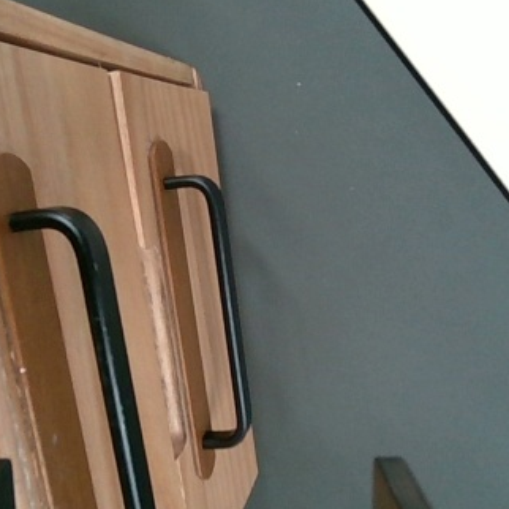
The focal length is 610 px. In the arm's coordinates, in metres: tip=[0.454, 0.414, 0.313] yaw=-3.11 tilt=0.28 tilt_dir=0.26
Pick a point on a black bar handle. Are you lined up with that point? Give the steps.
Black bar handle: pixel (215, 440)
Going straight down, the gripper lands at: (333, 247)
Error right in the picture ≈ -0.056 m
Error up in the picture ≈ -0.100 m
Picture right, in the arm's axes = (cos(yaw), sin(yaw)) = (cos(-3.11), sin(-3.11)) = (-1.000, -0.032)
Picture up, in the arm's axes = (-sin(yaw), cos(yaw)) = (0.032, -1.000)
Move = error right × picture right + error up × picture up = -0.056 × (-1.000, -0.032) + (-0.100) × (0.032, -1.000) = (0.053, 0.102) m
Goal = tip + move = (0.454, 0.414) + (0.053, 0.102) = (0.507, 0.516) m
Distance to move = √(0.053² + 0.102²) = 0.115 m
Lined up (within 0.02 m)? 0.115 ≥ 0.02, so no
